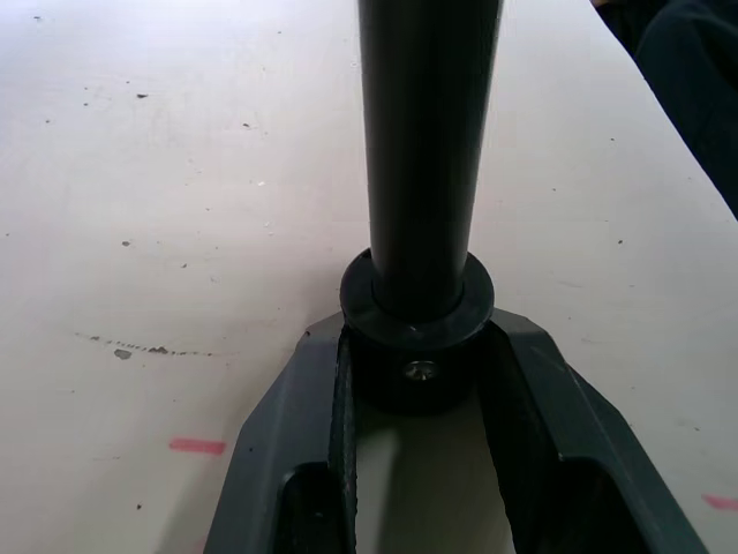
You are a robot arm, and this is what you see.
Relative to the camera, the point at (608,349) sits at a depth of 4 inches.
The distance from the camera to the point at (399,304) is 3 inches.
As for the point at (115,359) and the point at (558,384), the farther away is the point at (115,359).
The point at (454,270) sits 3 inches from the camera.
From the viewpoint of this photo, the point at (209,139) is 7 inches away.
